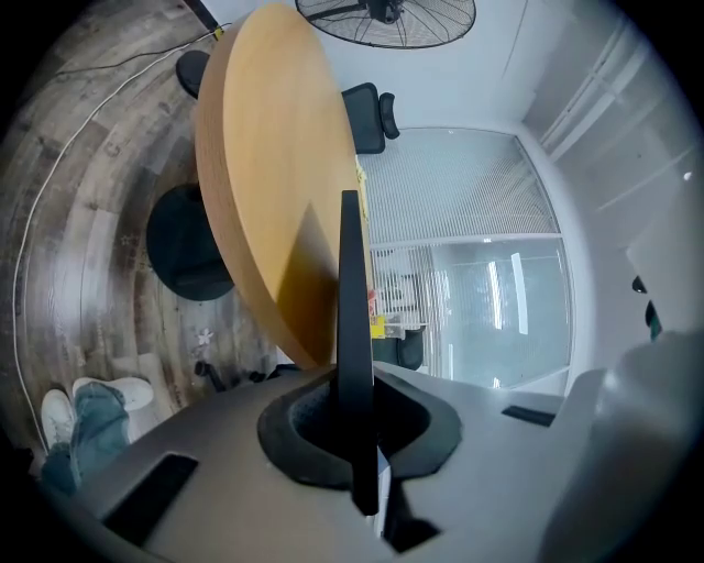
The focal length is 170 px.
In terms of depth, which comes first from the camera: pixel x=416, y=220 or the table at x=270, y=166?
table at x=270, y=166
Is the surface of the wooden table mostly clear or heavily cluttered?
Mostly clear
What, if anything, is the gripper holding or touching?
A thin black panel-like object
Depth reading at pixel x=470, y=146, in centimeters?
100.5
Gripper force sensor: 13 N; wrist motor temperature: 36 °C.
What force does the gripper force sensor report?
The gripper force sensor reports 13 N.
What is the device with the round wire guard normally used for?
Circulating air for cooling
